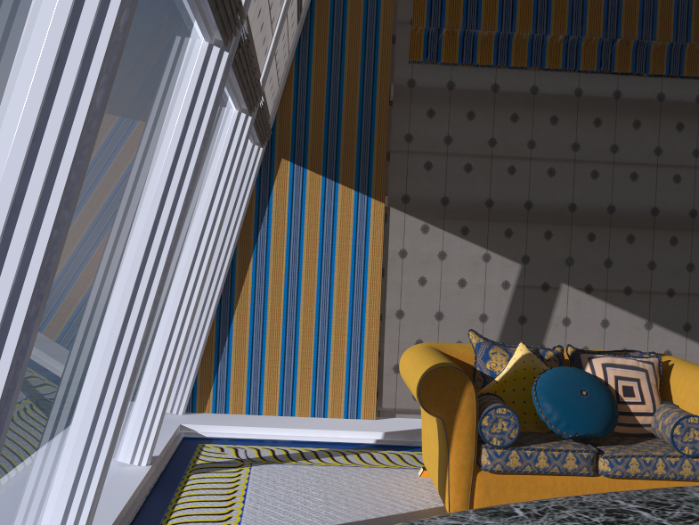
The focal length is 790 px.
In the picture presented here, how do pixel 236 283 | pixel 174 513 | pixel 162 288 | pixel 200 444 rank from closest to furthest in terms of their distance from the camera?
pixel 162 288 < pixel 174 513 < pixel 200 444 < pixel 236 283

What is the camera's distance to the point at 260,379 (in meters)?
6.11

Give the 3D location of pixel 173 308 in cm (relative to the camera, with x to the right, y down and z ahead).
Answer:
(-102, 27, 454)

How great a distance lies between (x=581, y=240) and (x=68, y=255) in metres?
17.8

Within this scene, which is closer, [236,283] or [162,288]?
[162,288]

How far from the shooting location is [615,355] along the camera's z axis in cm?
465

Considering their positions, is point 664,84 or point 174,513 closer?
point 174,513

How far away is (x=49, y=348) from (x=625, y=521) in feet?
71.6

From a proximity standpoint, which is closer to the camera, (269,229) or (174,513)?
(174,513)

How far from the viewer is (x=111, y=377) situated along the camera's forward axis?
9.99 feet

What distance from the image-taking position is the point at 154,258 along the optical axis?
305 cm

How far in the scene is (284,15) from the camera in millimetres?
4601

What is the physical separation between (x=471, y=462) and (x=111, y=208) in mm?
19105

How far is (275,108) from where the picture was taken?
6.02 metres

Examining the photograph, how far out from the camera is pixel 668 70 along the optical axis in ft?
20.5

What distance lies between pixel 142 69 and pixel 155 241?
67.1 ft

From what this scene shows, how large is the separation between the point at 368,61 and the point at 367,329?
2078mm

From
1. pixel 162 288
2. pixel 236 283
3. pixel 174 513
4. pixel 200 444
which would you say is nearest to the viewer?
pixel 162 288

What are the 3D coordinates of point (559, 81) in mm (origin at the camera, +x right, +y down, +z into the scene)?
(1647, -1419, 6254)

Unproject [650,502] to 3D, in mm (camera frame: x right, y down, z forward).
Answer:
(419, 334, 1115)

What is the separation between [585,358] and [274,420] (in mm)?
2441

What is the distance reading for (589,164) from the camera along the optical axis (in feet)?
20.6

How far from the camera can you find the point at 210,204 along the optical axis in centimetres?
455
